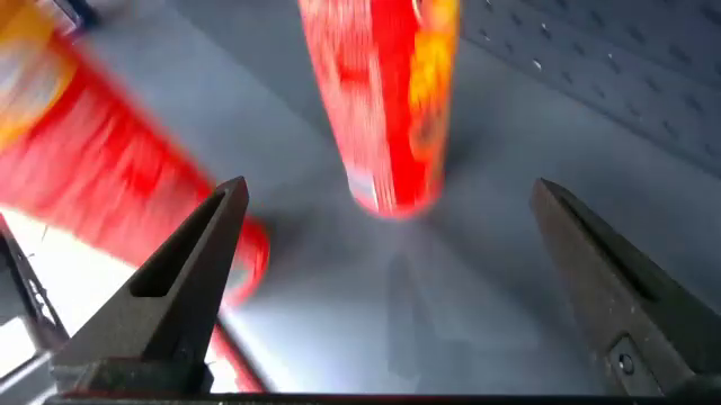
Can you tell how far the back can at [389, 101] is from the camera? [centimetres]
13.9 cm.

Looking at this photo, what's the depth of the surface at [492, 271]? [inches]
8.6 in.

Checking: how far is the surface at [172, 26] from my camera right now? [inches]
14.6 in.

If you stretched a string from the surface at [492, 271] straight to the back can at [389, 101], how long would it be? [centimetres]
13.1 cm.

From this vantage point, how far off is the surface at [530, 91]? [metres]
0.275 m.

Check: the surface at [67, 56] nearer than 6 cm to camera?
No.

